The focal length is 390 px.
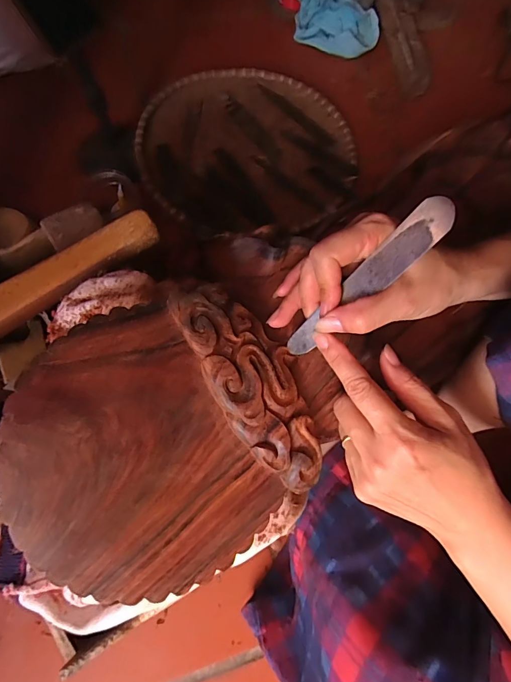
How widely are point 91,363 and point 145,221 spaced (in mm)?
198

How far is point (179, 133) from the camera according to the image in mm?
625

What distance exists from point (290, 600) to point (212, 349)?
0.29m

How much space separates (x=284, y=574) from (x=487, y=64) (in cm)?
93.0

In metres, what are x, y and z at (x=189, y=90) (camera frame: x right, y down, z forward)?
(-0.112, -0.420, 0.647)

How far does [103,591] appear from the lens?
0.22 meters

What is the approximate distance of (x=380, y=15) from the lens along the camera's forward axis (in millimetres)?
722

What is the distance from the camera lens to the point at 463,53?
0.72 meters

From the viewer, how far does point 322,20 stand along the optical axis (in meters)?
0.71

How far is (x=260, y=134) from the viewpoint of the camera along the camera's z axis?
0.65 m

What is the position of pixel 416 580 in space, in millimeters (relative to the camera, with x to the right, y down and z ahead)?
(128, 190, 312)

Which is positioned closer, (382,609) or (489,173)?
(382,609)

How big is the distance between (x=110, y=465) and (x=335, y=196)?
0.51 m

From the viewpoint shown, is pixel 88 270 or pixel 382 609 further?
pixel 88 270

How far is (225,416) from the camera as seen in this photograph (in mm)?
254

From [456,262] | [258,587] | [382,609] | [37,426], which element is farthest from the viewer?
[258,587]

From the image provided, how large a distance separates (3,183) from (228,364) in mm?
582

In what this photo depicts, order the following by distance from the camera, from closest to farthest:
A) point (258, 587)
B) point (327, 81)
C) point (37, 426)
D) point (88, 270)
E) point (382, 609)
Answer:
point (37, 426), point (382, 609), point (88, 270), point (258, 587), point (327, 81)

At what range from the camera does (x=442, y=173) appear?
40.6 cm

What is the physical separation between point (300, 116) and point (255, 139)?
0.10 m

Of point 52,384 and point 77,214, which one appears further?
point 77,214

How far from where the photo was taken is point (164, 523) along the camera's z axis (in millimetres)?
234

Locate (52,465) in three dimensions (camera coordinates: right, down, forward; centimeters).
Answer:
(-11.5, 7.1, 22.2)
